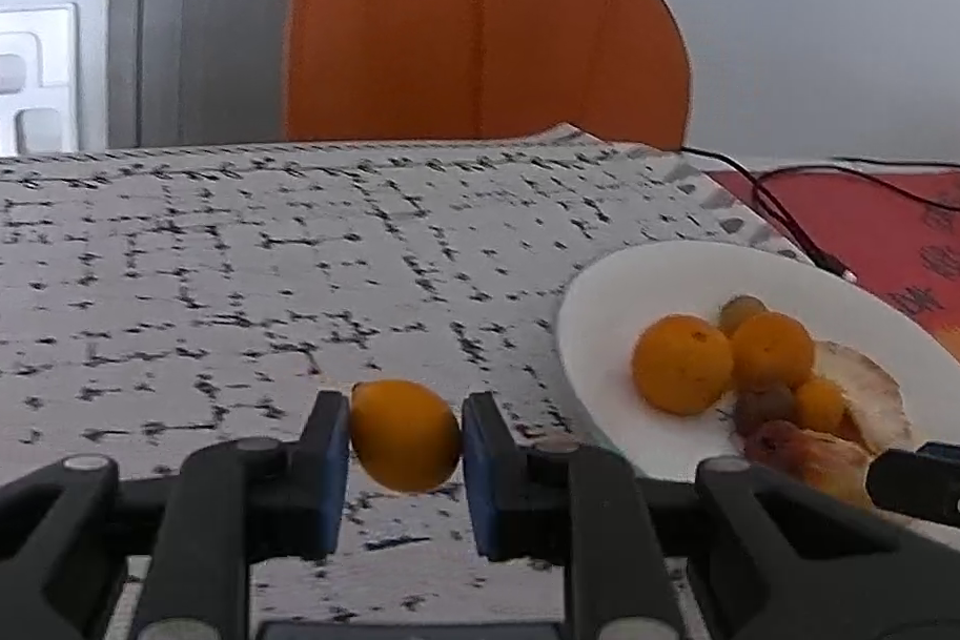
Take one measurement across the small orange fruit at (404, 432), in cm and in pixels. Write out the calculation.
True size ≈ 2.0 cm
Endpoints: (404, 380), (404, 493)
Size in the image = 493 − 380 = 113 px
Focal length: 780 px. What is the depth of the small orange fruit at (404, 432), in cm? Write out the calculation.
Depth = focal length × true size ÷ size in the image = 780 × 2.0 ÷ 113 = 13.8 cm
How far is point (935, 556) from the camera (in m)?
0.063
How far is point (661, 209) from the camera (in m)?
0.473
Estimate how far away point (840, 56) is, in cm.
93.6
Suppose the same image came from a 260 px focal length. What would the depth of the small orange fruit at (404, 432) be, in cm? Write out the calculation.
Depth = focal length × true size ÷ size in the image = 260 × 2.0 ÷ 113 = 4.6 cm
